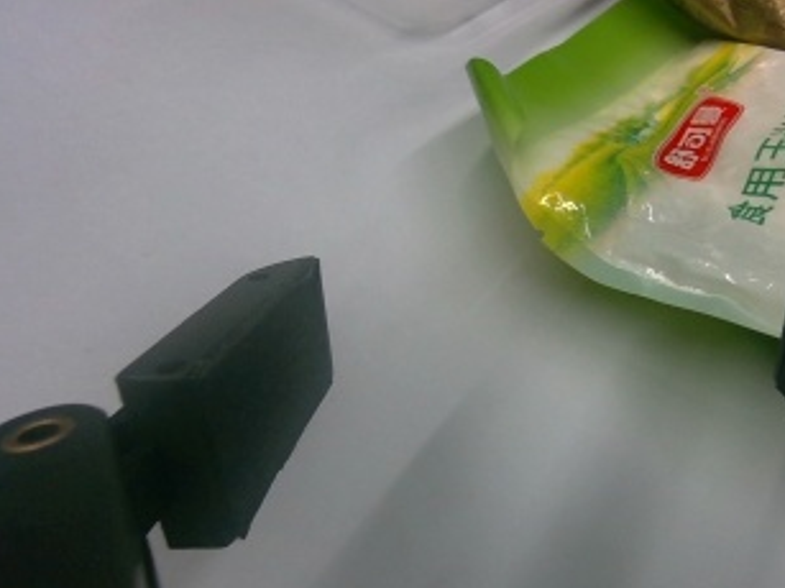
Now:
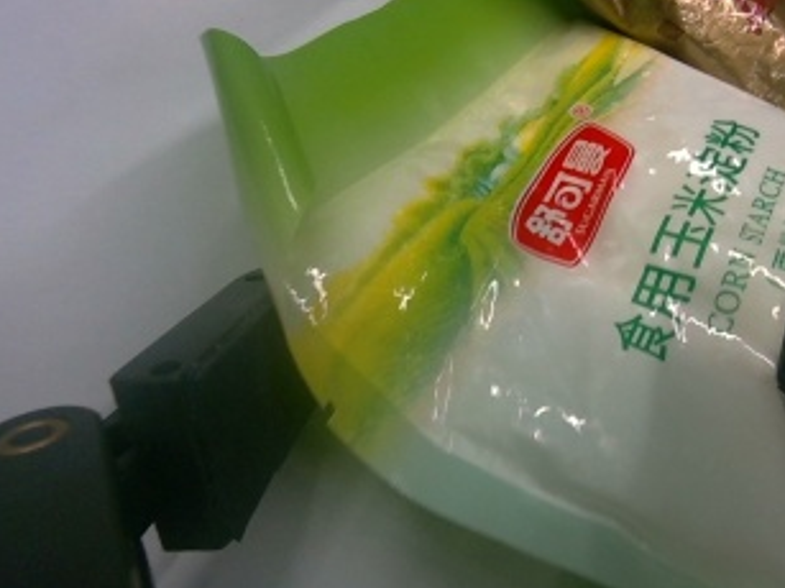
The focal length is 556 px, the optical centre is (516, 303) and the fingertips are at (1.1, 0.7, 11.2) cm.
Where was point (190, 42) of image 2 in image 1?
[459, 73]
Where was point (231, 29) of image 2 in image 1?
[484, 56]
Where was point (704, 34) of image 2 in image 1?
out of view
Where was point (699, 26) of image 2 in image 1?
out of view
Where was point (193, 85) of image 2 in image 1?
[459, 100]
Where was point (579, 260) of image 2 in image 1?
[703, 176]
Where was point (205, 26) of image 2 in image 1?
[469, 58]
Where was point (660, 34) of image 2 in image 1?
[766, 34]
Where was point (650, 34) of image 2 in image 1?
[758, 36]
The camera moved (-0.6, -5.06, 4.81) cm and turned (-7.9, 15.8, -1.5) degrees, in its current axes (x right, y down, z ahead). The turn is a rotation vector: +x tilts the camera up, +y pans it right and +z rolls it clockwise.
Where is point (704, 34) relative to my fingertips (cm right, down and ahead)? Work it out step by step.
Match in image 1: out of view, so can't triangulate
Depth ≈ 15.3 cm
Right of the camera = (x − centre x) × depth ÷ focal length = (704 − 516) × 15.3 ÷ 556 = 5.2 cm
Down from the camera = (y − centre y) × depth ÷ focal length = (34 − 303) × 15.3 ÷ 556 = -7.4 cm
From the fingertips = (right, down, depth) − fingertips = (5.2, -7.4, 15.3) − (1.1, 0.7, 11.2) = (4.1, -8.1, 4.1) cm
Would closing now pinch that exact spot? no
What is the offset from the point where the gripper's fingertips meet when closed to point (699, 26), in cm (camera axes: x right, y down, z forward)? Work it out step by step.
Match in image 1: out of view, so can't triangulate
Depth ≈ 15.3 cm
Right of the camera = (x − centre x) × depth ÷ focal length = (699 − 516) × 15.3 ÷ 556 = 5.0 cm
Down from the camera = (y − centre y) × depth ÷ focal length = (26 − 303) × 15.3 ÷ 556 = -7.6 cm
From the fingertips = (right, down, depth) − fingertips = (5.0, -7.6, 15.3) − (1.1, 0.7, 11.2) = (3.9, -8.3, 4.1) cm
Would closing now pinch that exact spot? no
